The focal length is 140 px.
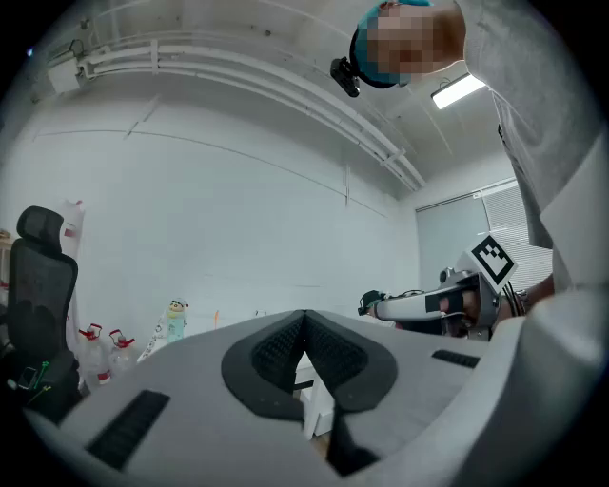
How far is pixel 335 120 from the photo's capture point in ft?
3.737

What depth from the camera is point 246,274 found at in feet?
3.349

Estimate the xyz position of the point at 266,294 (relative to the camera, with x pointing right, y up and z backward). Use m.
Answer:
(-0.293, -0.403, -1.064)

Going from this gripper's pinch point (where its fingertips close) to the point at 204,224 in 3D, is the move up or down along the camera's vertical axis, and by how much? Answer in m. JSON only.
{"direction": "up", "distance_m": 0.192}

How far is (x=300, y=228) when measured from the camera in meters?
1.261

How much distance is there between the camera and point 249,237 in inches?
41.96

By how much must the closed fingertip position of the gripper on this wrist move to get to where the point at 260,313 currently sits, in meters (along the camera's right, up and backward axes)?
(-0.337, -0.473, -0.871)

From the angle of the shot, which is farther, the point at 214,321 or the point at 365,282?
the point at 365,282

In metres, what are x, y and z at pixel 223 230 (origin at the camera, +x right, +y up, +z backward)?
(-0.604, 0.091, -0.982)

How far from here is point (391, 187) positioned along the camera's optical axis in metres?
2.088

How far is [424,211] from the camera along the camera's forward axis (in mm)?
1713

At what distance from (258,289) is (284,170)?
3.532 feet

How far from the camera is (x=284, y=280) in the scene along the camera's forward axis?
113.9 cm

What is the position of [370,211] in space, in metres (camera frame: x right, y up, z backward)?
(0.851, 0.403, -1.732)

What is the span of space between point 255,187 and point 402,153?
164.9 centimetres

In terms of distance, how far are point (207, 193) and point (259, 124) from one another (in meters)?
0.941

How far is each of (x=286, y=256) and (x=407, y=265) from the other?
5.852 ft

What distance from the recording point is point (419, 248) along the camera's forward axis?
1.732m

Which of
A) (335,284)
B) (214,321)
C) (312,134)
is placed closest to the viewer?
(214,321)

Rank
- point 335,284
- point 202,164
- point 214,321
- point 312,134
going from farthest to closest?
point 312,134
point 335,284
point 202,164
point 214,321

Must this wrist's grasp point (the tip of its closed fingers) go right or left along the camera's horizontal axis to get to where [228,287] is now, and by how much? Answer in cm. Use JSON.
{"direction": "left", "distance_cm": 55.7}

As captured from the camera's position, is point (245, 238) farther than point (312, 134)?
No

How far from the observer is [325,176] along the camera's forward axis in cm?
148.1

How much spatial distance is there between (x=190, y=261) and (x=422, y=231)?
2.654 m

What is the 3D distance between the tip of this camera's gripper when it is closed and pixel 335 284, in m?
1.324

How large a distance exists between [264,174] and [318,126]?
115.1 centimetres

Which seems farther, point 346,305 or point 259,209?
point 346,305
